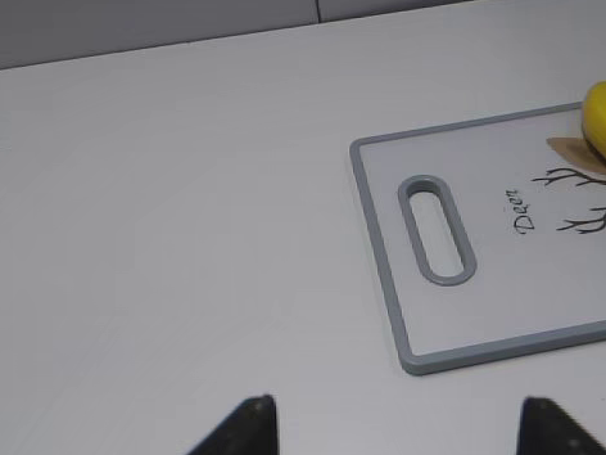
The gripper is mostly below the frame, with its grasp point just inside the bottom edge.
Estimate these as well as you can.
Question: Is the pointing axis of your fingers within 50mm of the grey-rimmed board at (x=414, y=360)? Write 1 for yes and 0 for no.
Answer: 0

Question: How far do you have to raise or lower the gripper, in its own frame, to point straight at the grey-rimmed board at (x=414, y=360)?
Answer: 0.110m down

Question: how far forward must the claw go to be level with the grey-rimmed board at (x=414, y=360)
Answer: 0.241m

